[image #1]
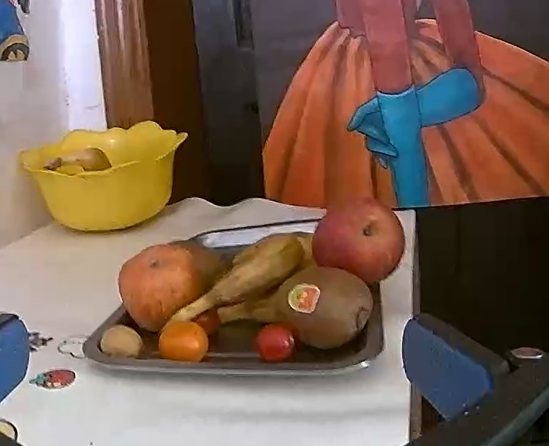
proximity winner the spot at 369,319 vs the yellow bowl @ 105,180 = spot at 369,319
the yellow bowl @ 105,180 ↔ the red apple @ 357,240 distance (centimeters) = 36.3
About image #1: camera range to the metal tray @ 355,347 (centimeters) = 38.5
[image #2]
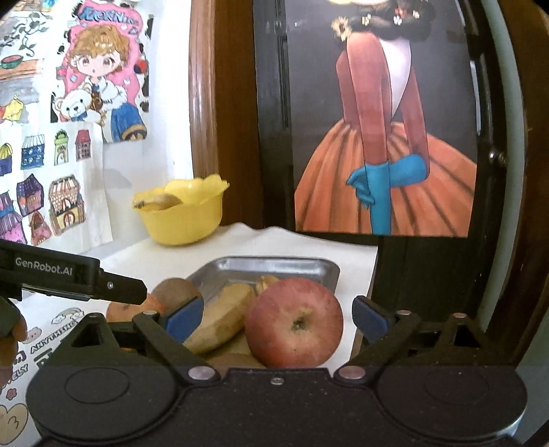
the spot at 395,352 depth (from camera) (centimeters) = 6.3
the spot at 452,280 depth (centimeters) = 76.6
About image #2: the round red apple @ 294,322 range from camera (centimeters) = 16.4
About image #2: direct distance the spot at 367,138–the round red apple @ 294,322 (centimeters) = 67.9
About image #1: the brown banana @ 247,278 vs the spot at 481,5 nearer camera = brown banana @ 247,278
